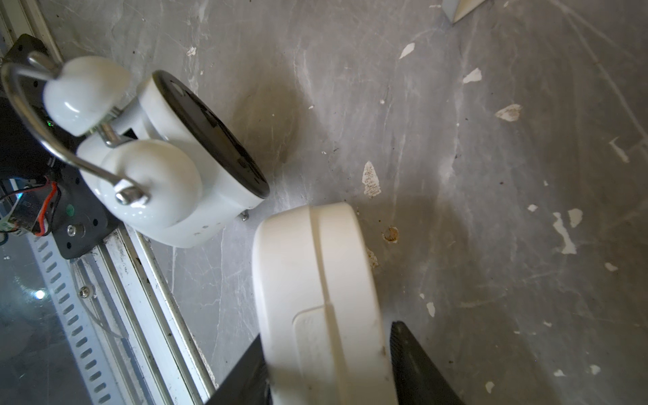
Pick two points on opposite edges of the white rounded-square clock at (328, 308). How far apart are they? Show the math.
True span ≈ 3.8 cm
Endpoints: (258, 320), (377, 301)
Span in pixels = √((377 - 258)² + (320 - 301)²) = 121 px
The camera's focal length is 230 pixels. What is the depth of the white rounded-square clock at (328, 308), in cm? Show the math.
Distance = focal length × true span / span in pixels = 230 × 3.8 / 121 = 7.2 cm
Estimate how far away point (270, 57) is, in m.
0.169
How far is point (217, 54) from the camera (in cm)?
18.0
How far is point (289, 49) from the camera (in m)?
0.166
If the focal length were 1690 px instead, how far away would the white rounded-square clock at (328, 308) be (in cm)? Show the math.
Distance = focal length × true span / span in pixels = 1690 × 3.8 / 121 = 53.1 cm
